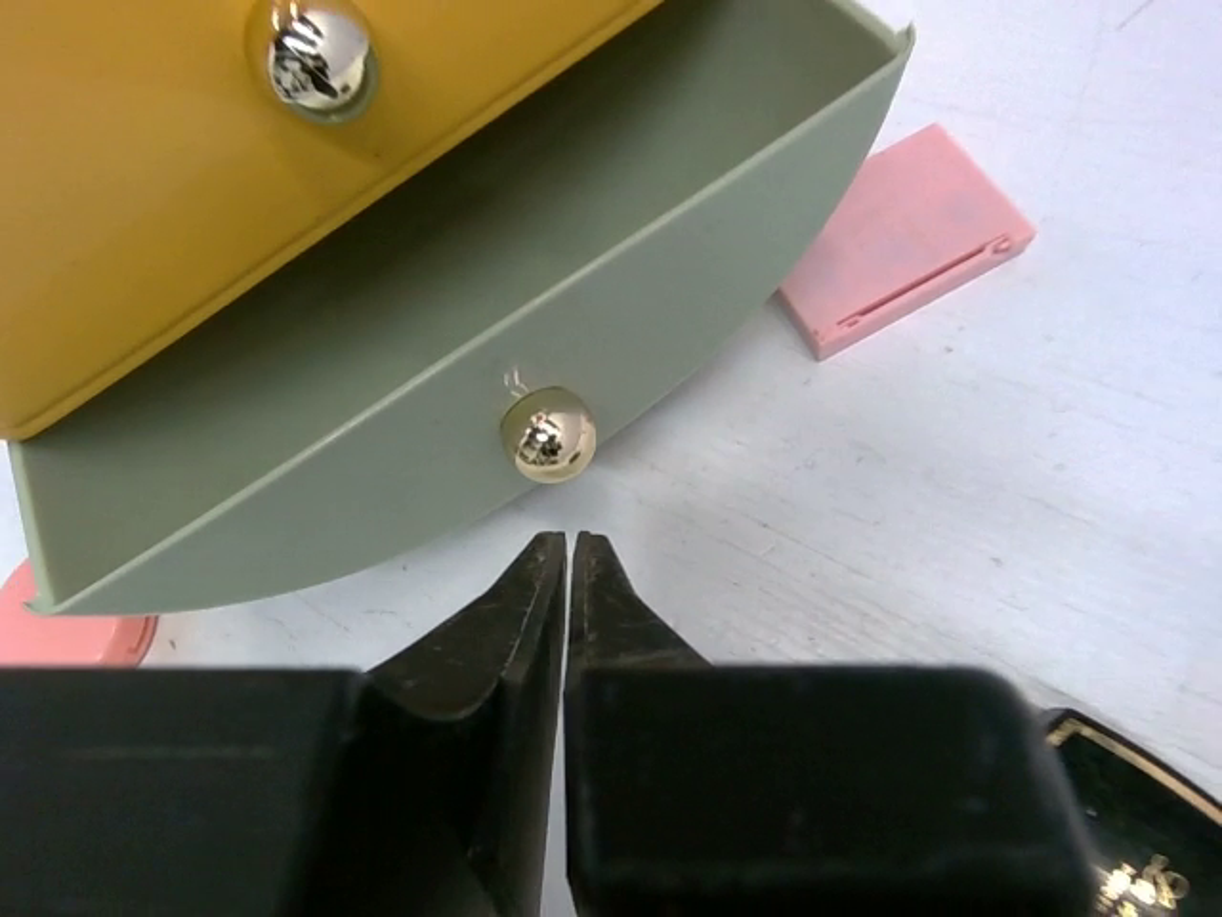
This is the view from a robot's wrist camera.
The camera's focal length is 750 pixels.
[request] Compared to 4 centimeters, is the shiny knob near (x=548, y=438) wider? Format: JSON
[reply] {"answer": false}
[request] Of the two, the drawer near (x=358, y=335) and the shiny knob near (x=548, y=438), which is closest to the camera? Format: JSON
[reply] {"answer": "shiny knob"}
